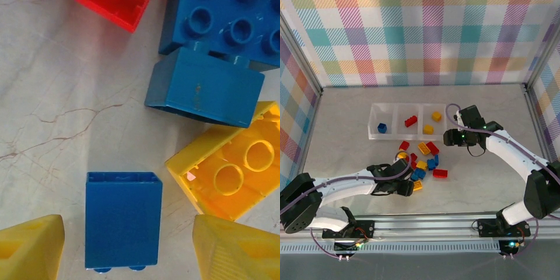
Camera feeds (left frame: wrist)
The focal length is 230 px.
Comparing the blue brick located at (123,218) with the upturned yellow brick located at (238,166), the fingertips are nearer to the blue brick.
